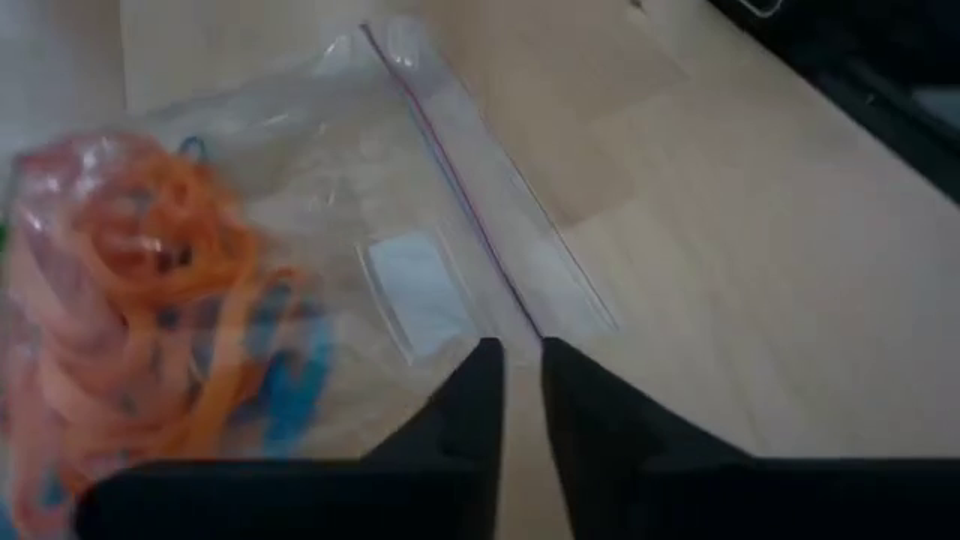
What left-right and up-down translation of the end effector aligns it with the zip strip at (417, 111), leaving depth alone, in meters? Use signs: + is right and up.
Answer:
-0.037, 0.050
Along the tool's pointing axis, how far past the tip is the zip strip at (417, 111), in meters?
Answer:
0.109
